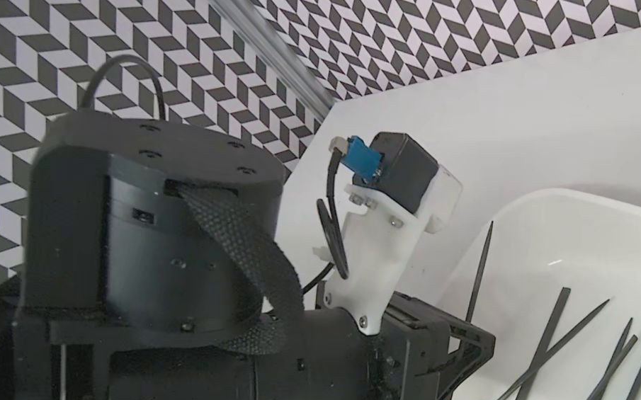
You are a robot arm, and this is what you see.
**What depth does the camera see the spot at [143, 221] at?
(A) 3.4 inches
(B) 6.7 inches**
B

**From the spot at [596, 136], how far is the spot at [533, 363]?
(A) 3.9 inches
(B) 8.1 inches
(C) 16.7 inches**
B

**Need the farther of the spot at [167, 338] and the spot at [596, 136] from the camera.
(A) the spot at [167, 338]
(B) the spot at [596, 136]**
B

